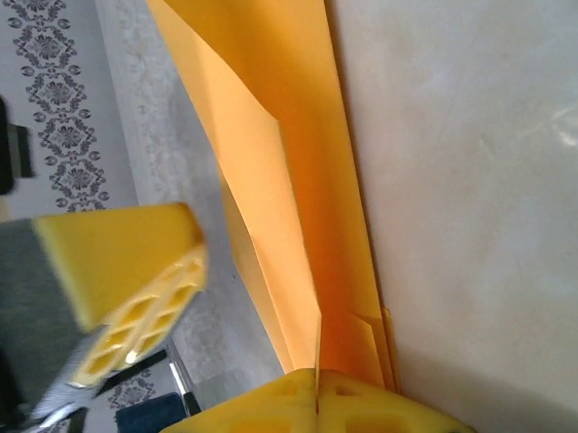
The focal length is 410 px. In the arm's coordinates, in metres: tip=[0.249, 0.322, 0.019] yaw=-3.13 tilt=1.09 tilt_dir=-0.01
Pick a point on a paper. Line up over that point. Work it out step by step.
Paper: at (282, 111)
Spot straight below the gripper: (356, 374)
Gap right in the picture ≈ -0.020 m
Gap up in the picture ≈ 0.059 m
Picture right, in the arm's axes = (cos(yaw), sin(yaw)) = (cos(-3.13), sin(-3.13)) = (-1.000, -0.012)
Picture up, in the arm's axes = (-sin(yaw), cos(yaw)) = (0.012, -1.000)
Move = gap right × picture right + gap up × picture up = -0.020 × (-1.000, -0.012) + 0.059 × (0.012, -1.000) = (0.021, -0.059) m
Target = tip + move = (0.249, 0.322) + (0.021, -0.059) = (0.270, 0.263) m
Distance to move = √(0.021² + (-0.059)²) = 0.063 m
Lined up already (within 0.02 m)? 0.063 ≥ 0.02, so no
